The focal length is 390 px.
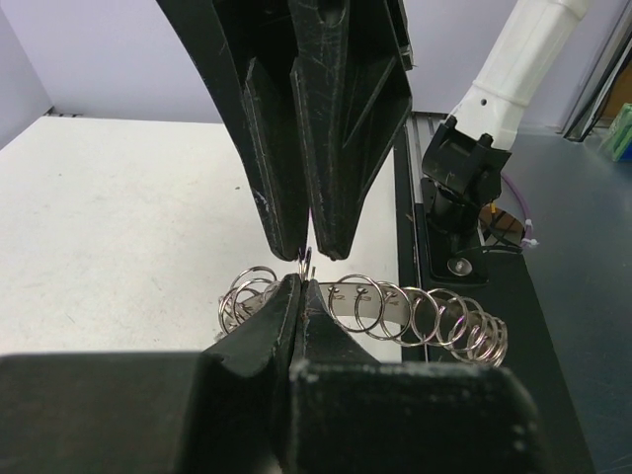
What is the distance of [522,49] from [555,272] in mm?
270

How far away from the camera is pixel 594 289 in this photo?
1.524 feet

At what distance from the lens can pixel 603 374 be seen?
15.41 inches

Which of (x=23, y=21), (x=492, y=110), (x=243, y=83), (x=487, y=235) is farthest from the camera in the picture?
(x=23, y=21)

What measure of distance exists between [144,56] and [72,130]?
0.198 metres

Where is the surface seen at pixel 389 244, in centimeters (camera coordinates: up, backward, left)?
(-0.4, -52.1, -10.1)

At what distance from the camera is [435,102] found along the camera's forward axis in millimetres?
728

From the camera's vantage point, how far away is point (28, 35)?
0.725 meters

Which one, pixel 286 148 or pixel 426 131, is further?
pixel 426 131

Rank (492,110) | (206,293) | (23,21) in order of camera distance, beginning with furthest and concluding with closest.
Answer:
(23,21) > (206,293) > (492,110)

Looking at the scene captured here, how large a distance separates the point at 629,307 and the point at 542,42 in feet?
1.033

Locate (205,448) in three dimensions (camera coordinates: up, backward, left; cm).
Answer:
(-2.0, -3.7, 1.0)

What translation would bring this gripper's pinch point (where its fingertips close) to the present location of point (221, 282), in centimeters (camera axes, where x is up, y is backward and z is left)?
(-3.4, -32.9, 10.9)

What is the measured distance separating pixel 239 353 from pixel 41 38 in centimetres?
91.3

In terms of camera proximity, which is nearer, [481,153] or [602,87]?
[481,153]

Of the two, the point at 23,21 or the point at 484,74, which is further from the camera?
the point at 23,21

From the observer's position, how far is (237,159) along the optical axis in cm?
66.0

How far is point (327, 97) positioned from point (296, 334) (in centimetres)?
7.2

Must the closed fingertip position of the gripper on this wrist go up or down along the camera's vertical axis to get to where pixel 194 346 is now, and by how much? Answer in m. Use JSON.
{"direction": "down", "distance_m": 0.096}

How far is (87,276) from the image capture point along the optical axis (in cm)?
48.7

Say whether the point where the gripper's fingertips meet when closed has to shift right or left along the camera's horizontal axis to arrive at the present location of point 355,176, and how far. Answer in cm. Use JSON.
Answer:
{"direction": "right", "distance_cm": 2.0}

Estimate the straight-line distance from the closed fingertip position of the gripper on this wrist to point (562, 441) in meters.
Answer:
0.344

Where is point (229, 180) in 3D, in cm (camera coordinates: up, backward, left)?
(9.8, -62.1, 13.5)

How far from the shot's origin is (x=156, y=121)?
75.2cm

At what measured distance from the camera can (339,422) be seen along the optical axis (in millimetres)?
30

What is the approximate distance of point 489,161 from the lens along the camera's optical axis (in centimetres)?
41.7

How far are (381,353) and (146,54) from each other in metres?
0.685
